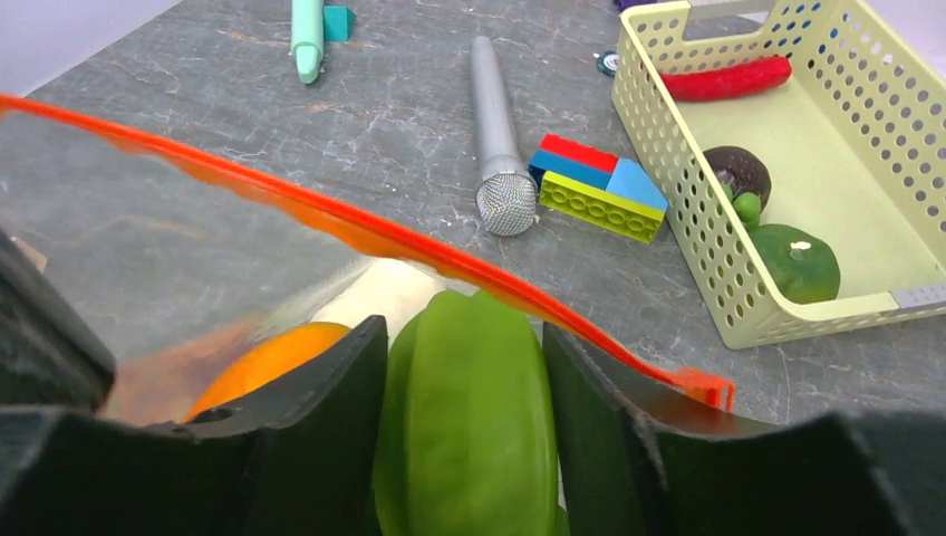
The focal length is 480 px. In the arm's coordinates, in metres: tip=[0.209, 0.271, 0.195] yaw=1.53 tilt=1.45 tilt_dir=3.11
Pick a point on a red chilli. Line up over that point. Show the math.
Red chilli: at (746, 78)
Going straight down, the gripper lands at: (465, 323)
Offset right in the image ≈ 0.255 m
Offset up in the image ≈ 0.326 m
Image right, in the arm's axes = (cos(yaw), sin(yaw)) = (cos(1.53), sin(1.53)) = (0.041, 0.999)
Image up, in the arm's axes = (-sin(yaw), cos(yaw)) = (-0.999, 0.041)
Move = offset right × image right + offset up × image up = 0.255 × (0.041, 0.999) + 0.326 × (-0.999, 0.041) = (-0.315, 0.268) m
Target = tip + move = (0.209, 0.271) + (-0.315, 0.268) = (-0.106, 0.539) m
Length of the move = √((-0.315)² + 0.268²) = 0.414 m
Lined up to begin with (within 0.02 m)? 0.414 ≥ 0.02, so no
